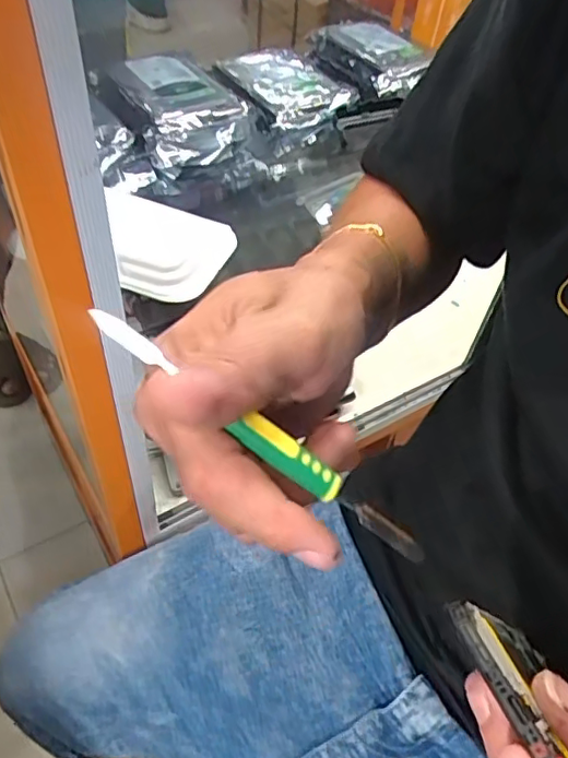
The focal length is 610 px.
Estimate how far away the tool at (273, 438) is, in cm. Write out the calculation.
Edges: (91, 309), (422, 557)
True size parallel to the image plane ≈ 12.3 cm
Size in the image = sqrt((422 - 91)^2 + (557 - 309)^2) = 414 px
Distance = focal length * true size / size in the image = 610 * 12.3 / 414 = 18.1 cm
